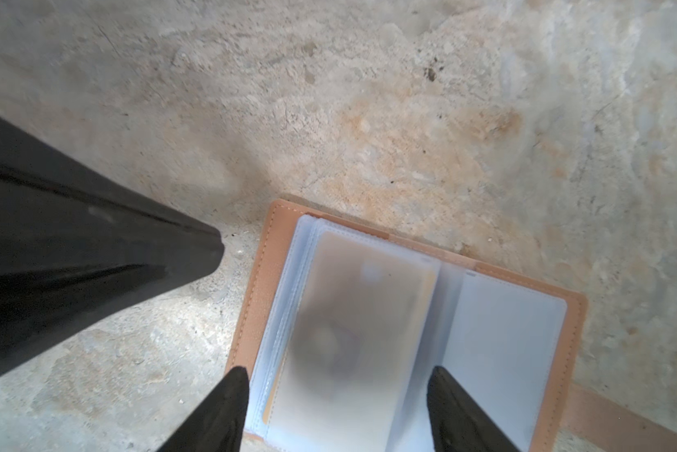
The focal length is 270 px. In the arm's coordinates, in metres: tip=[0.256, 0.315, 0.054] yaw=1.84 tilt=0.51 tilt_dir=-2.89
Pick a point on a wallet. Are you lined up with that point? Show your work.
Wallet: at (367, 306)
Spot straight below the gripper: (329, 349)
Offset right in the picture ≈ 0.016 m
Offset up in the picture ≈ 0.018 m
Picture right, in the arm's axes = (cos(yaw), sin(yaw)) = (cos(1.84), sin(1.84)) = (-0.266, 0.964)
Picture up, in the arm's axes = (-sin(yaw), cos(yaw)) = (-0.964, -0.266)
Move = offset right × picture right + offset up × picture up = 0.016 × (-0.266, 0.964) + 0.018 × (-0.964, -0.266) = (-0.022, 0.011) m
Goal = tip + move = (0.256, 0.315) + (-0.022, 0.011) = (0.234, 0.326) m
Distance to move = √((-0.022)² + 0.011²) = 0.025 m
Lined up (within 0.02 m)? 0.025 ≥ 0.02, so no
